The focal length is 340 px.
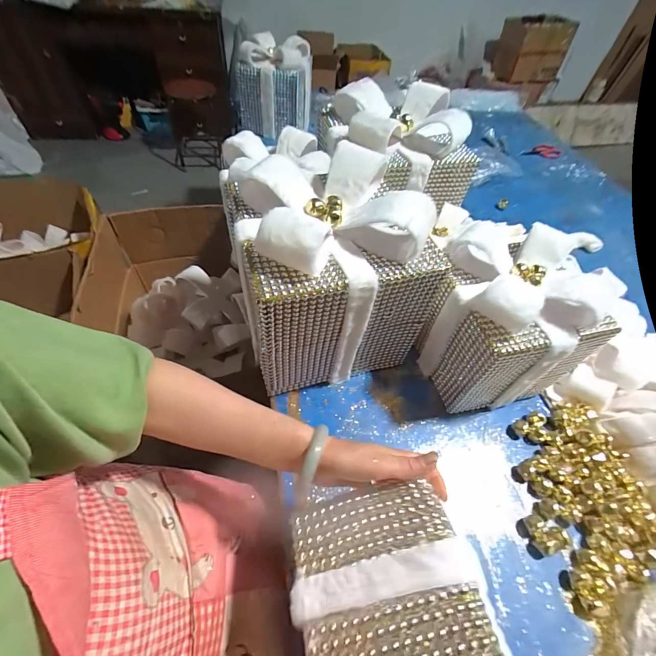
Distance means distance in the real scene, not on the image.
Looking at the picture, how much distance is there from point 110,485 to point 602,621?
0.629 m

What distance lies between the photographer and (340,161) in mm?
494

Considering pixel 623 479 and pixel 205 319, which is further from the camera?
pixel 205 319

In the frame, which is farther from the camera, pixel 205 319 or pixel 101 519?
pixel 205 319

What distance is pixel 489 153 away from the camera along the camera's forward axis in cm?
102.7

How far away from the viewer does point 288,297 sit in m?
0.397

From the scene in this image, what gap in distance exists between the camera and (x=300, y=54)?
0.926 metres

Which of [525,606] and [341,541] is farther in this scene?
[525,606]

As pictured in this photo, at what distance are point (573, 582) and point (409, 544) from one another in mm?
319

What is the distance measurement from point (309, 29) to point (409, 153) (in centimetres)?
152.5

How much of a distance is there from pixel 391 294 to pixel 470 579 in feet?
1.000

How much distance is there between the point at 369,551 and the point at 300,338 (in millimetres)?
260

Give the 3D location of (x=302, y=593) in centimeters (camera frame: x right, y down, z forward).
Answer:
(-2.3, 24.3, 31.1)

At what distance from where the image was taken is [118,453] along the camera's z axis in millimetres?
342

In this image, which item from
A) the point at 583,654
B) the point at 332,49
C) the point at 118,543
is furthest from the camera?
the point at 332,49

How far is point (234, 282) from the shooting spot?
1164 mm

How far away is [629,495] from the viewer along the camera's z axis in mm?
502

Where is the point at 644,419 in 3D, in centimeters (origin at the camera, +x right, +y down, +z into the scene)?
(47.7, 13.8, 52.0)

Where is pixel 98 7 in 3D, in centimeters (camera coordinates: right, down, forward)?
(-123.1, -171.3, 175.2)

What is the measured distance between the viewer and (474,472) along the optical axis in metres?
0.543

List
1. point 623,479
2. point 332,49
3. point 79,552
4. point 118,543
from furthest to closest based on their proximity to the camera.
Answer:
1. point 332,49
2. point 623,479
3. point 118,543
4. point 79,552

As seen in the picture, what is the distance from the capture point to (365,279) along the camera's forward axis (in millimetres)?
414

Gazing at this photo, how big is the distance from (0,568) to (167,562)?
0.209 meters
